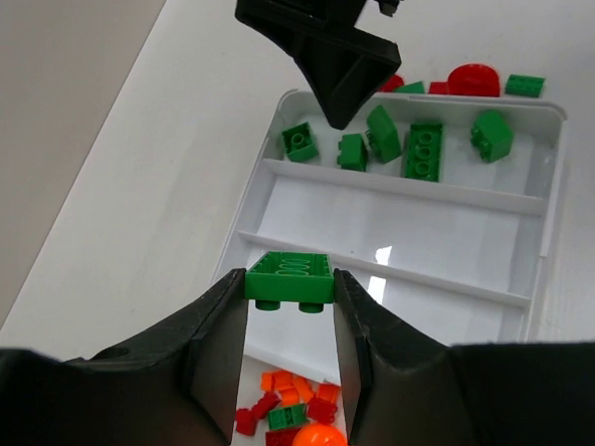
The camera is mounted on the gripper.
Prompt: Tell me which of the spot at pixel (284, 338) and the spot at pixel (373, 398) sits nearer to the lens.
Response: The spot at pixel (373, 398)

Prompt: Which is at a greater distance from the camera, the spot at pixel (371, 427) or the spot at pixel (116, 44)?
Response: The spot at pixel (116, 44)

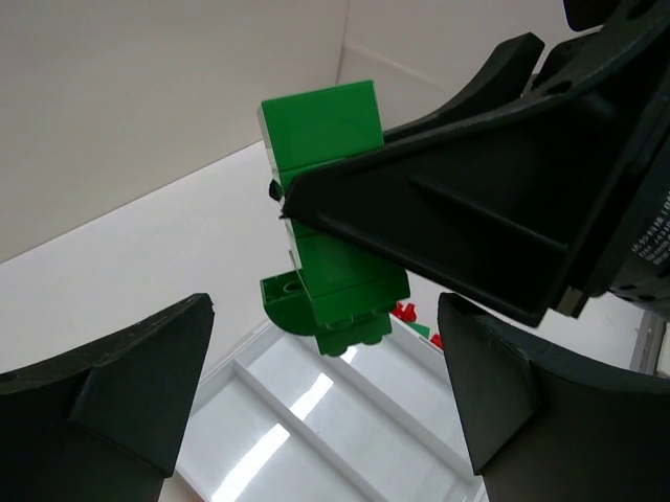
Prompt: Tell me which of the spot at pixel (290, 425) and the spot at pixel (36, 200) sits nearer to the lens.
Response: The spot at pixel (290, 425)

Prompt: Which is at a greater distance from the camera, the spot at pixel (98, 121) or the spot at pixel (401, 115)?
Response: The spot at pixel (401, 115)

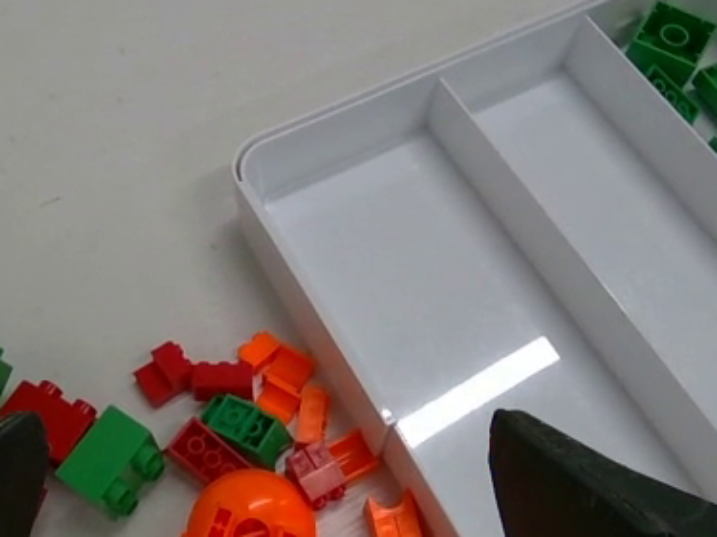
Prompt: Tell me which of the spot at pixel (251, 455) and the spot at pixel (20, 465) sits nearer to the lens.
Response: The spot at pixel (20, 465)

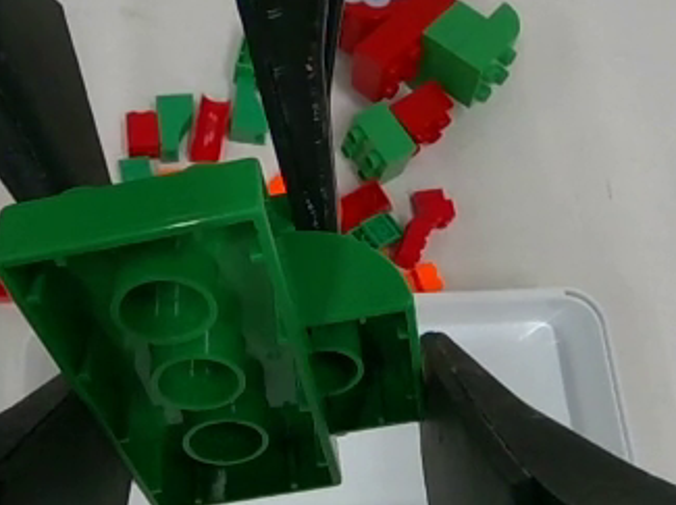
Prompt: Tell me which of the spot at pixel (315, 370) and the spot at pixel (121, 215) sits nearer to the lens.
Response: The spot at pixel (121, 215)

